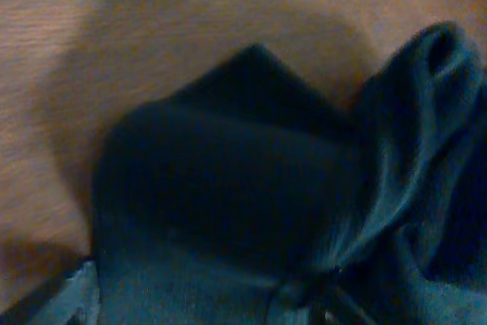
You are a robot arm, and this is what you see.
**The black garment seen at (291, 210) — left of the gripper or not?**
No

